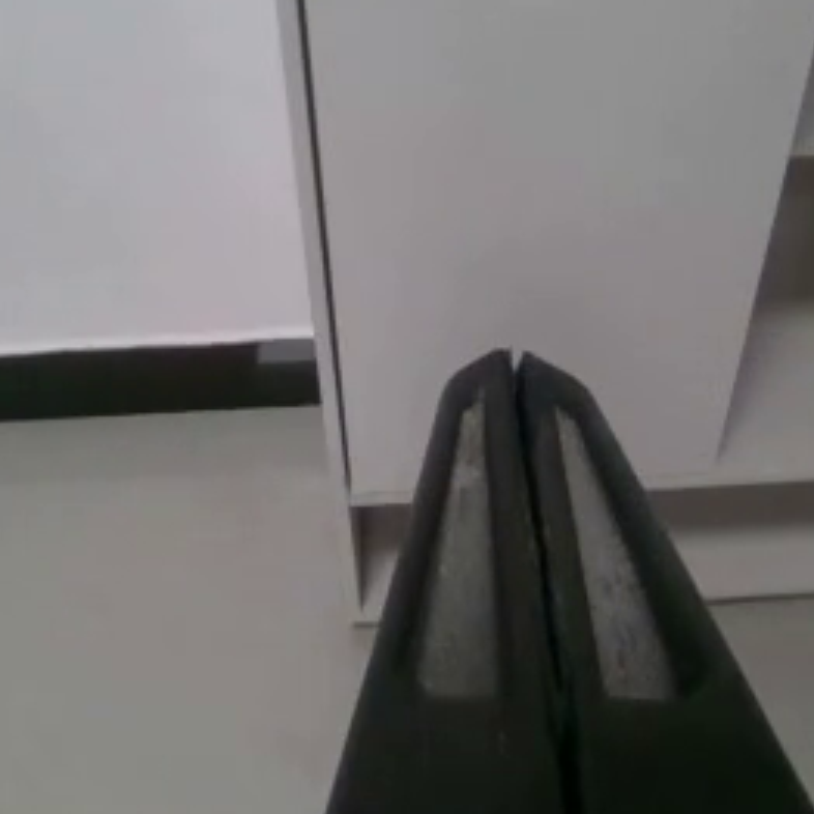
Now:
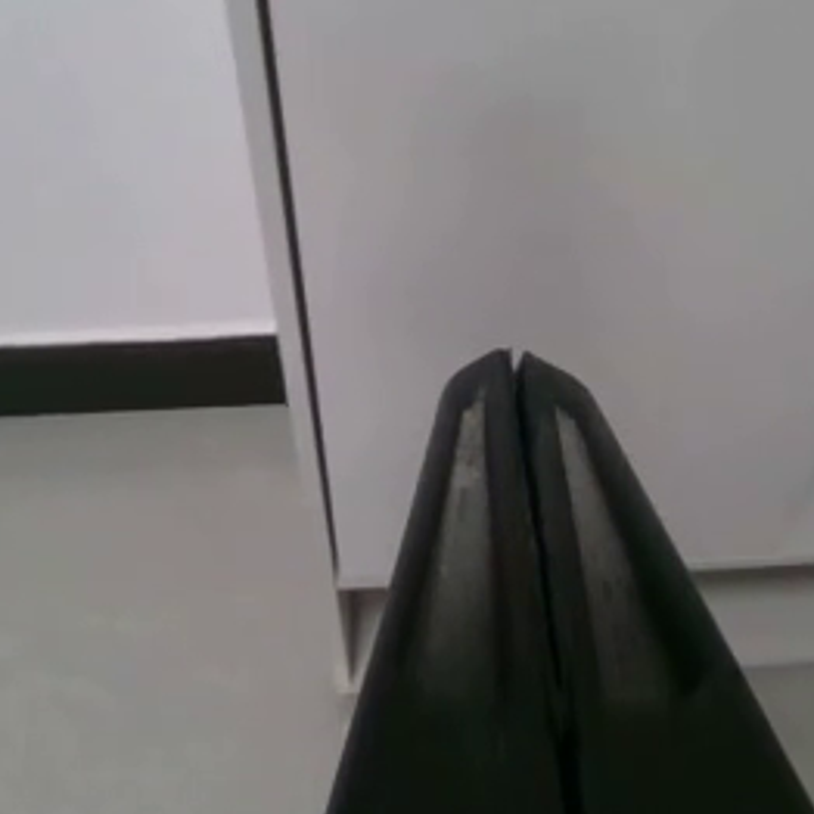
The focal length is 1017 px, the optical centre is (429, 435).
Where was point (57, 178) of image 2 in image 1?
[120, 200]
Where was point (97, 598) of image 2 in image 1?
[146, 553]
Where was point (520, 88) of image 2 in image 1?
[486, 59]
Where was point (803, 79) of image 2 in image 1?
[683, 51]
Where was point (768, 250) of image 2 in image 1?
[674, 186]
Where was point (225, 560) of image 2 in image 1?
[255, 522]
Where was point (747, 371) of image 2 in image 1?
[669, 291]
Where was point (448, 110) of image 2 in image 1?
[437, 76]
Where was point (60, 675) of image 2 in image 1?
[115, 614]
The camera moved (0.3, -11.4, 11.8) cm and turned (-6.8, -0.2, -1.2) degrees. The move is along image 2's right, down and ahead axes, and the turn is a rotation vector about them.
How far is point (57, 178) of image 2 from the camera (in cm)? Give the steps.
In image 1: (120, 200)
Lens distortion: small
Without the rotation = (120, 200) rotated by (6.8, 0.2, 1.2) degrees = (119, 62)
Disparity in y = 62 - 178 = -116 px
Pixels from centre = 62 - 435 = -373 px
Depth = (focal length × move down - pixels from centre × move ahead) / disparity = (1017 × (-11.4) - (-373) × 11.8) / (-116) = (-11593.8 - (-4401.4)) / (-116) = -7192.4 / (-116) = 62.0 cm
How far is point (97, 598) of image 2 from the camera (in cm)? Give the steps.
In image 1: (146, 553)
Lens distortion: small
Without the rotation = (146, 553) rotated by (6.8, 0.2, 1.2) degrees = (150, 426)
Disparity in y = 426 - 598 = -172 px
Pixels from centre = 426 - 435 = -9 px
Depth = (focal length × move down - pixels from centre × move ahead) / disparity = (1017 × (-11.4) - (-9) × 11.8) / (-172) = (-11593.8 - (-106.2)) / (-172) = -11487.6 / (-172) = 66.8 cm
